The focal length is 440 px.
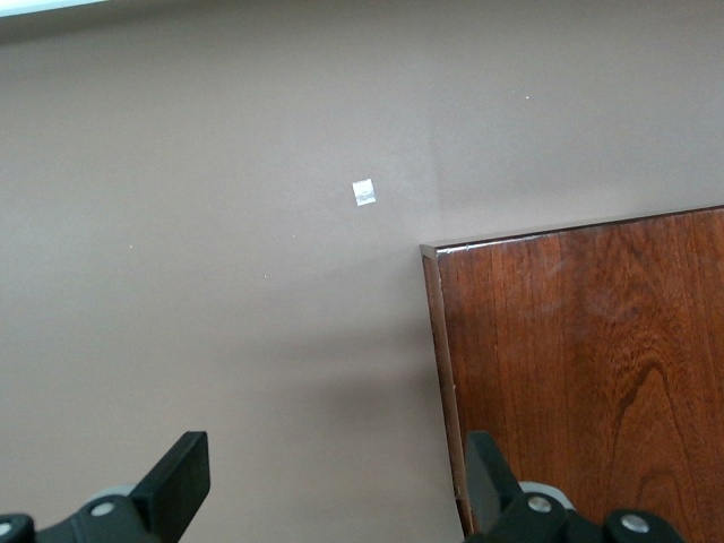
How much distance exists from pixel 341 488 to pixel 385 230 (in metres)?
0.348

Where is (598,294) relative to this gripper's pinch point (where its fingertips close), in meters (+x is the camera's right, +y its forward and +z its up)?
(0.192, 0.176, 0.048)

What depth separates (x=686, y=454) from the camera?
0.348m

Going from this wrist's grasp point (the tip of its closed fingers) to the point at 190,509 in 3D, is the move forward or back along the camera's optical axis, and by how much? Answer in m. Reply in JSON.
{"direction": "back", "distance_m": 0.028}

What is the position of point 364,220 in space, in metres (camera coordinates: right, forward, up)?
(-0.001, 0.553, 0.071)

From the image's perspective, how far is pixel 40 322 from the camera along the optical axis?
23.26 inches

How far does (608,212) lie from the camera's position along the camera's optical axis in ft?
1.754

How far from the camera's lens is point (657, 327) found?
340 mm

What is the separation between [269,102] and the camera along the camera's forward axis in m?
0.548

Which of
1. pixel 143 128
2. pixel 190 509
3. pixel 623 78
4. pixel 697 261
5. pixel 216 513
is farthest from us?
pixel 216 513

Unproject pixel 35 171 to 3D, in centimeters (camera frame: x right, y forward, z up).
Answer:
(-43.5, 57.3, 13.9)

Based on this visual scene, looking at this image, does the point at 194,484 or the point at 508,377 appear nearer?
the point at 194,484

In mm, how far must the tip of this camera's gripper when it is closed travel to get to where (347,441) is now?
443

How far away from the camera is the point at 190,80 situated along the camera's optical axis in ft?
1.810

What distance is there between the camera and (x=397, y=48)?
1.750ft

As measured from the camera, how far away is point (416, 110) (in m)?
0.538

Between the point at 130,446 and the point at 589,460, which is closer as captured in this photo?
the point at 589,460

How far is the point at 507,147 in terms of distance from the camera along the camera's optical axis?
535 mm

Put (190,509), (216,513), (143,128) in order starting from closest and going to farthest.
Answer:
(190,509), (143,128), (216,513)

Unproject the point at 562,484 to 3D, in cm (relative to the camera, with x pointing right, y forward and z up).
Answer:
(16.1, 35.5, -17.0)

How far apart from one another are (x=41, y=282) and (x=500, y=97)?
0.645m

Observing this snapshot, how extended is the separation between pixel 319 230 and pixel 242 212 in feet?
0.335

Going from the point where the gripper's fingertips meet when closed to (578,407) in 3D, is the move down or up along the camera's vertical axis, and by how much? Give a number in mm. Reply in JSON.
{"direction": "down", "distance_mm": 43}

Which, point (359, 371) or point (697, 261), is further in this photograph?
point (359, 371)

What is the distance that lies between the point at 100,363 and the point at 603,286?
0.611 meters

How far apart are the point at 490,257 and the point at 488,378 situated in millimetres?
97

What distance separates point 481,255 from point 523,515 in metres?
0.258
